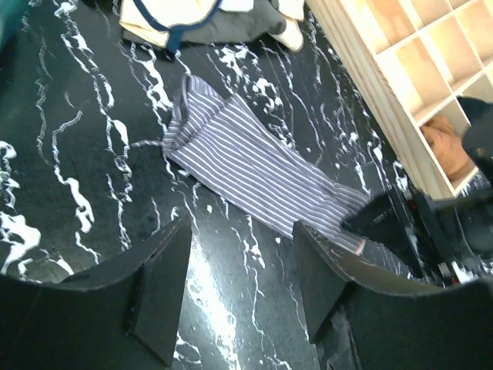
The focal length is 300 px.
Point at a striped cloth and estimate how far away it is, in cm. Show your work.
Position in the image: (216, 138)
Endpoints: (173, 111), (343, 217)
Size in the image = √((343 - 173)² + (217 - 111)²) = 200 px
Real size ≈ 24.2 cm
Distance = focal length · real size / size in the image = 300 · 24.2 / 200 = 36.3 cm
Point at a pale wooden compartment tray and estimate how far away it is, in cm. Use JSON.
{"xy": [413, 55], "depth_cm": 46.5}
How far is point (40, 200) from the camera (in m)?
0.270
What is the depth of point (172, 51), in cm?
33.2
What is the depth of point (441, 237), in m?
0.272
